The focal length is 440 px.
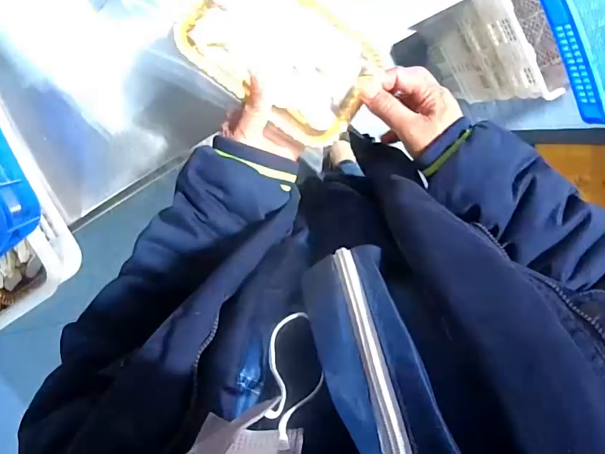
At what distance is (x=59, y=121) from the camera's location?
554 mm

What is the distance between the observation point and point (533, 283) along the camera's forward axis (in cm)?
22.3

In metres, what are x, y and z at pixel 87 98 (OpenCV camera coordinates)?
(-0.300, -0.174, 0.544)

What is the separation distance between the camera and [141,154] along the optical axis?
58.5 centimetres

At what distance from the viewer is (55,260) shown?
526 mm

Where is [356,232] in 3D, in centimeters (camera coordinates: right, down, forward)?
(5.0, 0.5, 40.6)

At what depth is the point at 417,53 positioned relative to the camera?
4.442 feet

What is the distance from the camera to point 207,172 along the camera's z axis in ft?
1.245

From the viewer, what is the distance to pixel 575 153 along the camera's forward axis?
0.980 meters

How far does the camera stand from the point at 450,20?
1.063 metres

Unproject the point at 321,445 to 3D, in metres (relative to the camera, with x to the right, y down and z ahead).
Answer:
(0.009, 0.095, 0.175)

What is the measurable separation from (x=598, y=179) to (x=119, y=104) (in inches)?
42.64

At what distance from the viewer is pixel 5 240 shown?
15.53 inches
